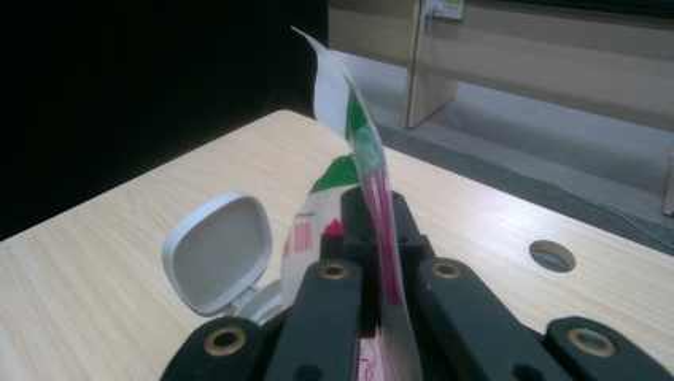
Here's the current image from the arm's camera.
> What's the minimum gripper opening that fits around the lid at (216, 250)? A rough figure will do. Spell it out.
seventy-six millimetres
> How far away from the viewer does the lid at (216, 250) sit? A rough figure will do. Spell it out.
two hundred twenty-four millimetres
